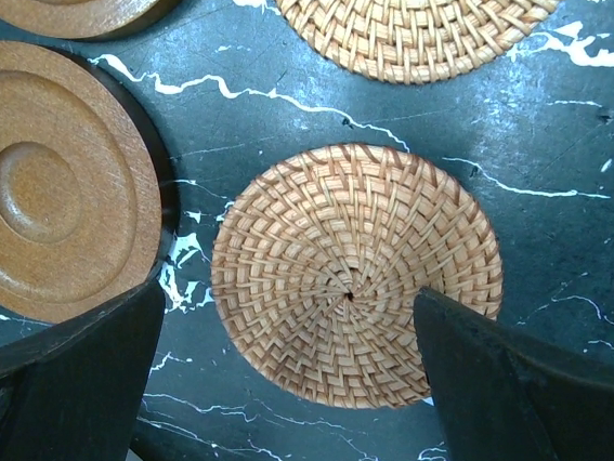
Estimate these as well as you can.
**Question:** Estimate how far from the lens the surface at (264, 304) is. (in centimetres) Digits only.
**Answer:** 16.4

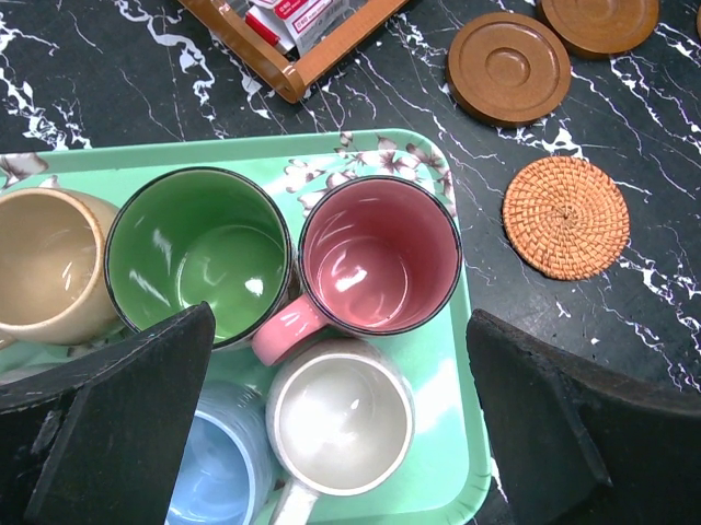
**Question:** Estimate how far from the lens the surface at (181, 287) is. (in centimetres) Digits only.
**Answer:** 32.1

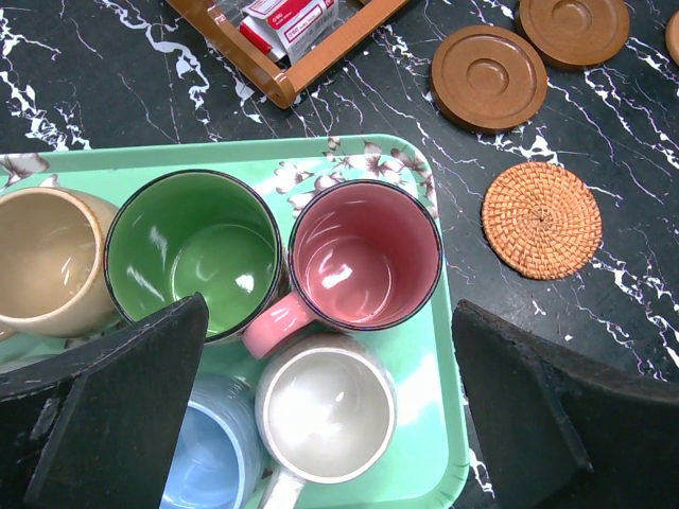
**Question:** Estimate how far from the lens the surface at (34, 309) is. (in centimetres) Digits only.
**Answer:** 29.1

